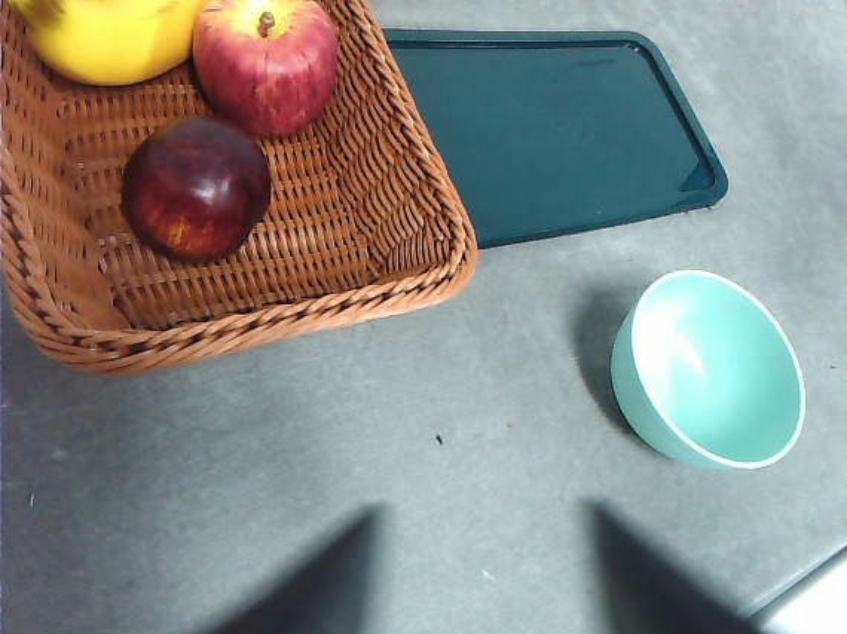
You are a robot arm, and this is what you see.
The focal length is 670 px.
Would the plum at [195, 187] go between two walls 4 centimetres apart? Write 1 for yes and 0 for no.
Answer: 0
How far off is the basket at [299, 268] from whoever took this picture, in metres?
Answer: Estimated at 0.358 metres.
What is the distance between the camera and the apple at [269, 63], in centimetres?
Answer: That's 32.2 centimetres.
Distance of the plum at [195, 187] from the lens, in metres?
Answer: I'd estimate 0.292 metres.
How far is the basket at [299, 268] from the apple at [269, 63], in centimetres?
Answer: 9.9 centimetres
